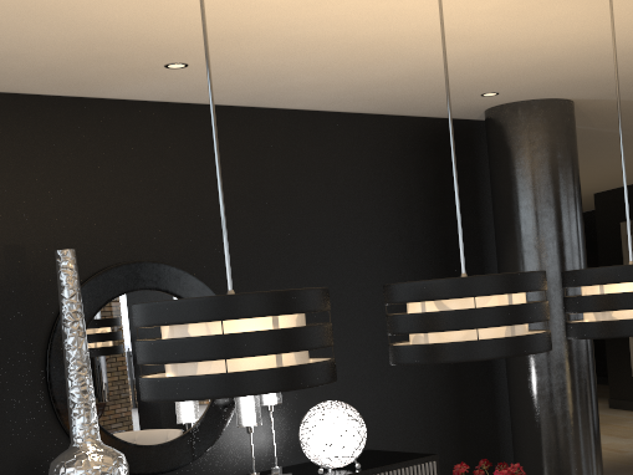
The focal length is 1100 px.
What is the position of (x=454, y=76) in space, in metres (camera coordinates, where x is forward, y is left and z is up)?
(5.71, -0.71, 0.82)

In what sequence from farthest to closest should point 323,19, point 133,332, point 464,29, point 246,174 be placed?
point 246,174, point 133,332, point 464,29, point 323,19

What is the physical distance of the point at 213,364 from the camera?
9.34 ft

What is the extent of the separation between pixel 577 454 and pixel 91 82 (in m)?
3.49

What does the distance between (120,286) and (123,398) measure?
1.80ft

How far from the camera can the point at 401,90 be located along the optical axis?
19.6ft

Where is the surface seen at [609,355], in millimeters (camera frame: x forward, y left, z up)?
(13545, -3699, -1467)

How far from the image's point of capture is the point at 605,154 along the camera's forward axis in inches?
382

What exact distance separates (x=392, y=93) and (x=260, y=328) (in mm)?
3399

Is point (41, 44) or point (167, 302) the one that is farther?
point (41, 44)

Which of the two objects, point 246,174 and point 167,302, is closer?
point 167,302

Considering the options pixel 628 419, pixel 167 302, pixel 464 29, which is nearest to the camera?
pixel 167 302

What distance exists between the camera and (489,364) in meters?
7.01

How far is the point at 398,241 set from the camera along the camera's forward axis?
664 cm

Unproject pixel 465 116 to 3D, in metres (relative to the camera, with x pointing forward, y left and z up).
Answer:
(7.00, -0.94, 0.76)

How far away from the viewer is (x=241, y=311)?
9.13ft

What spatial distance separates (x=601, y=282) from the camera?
12.9 ft

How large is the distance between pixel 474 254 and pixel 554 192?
2.40 ft

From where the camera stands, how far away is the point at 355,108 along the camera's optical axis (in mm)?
6432

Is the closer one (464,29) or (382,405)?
(464,29)

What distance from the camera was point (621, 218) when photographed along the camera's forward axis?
1313 centimetres

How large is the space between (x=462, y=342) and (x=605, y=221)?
10.7m

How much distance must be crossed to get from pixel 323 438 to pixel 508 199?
2011 mm
